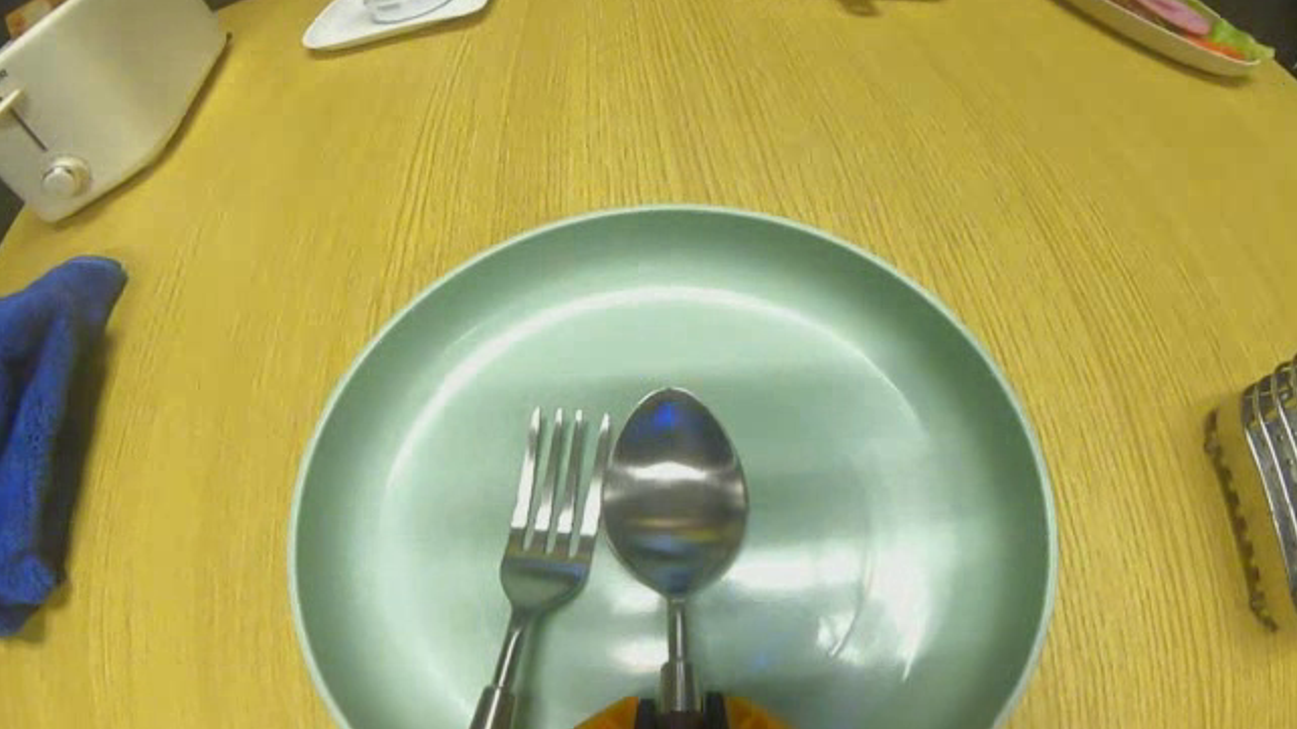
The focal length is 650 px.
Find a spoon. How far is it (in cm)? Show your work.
Pixel: (675, 499)
Endpoints: (613, 550), (738, 550)
Size in pixels = 738 - 613 = 125 px
True size ≈ 3.1 cm
Distance = focal length × true size / size in pixels = 650 × 3.1 / 125 = 16.1 cm
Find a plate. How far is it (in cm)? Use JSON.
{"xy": [873, 620], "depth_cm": 15.7}
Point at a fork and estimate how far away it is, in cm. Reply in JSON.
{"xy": [558, 489], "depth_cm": 17.2}
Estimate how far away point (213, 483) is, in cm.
18.2
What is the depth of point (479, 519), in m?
0.170
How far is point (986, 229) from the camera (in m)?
0.219
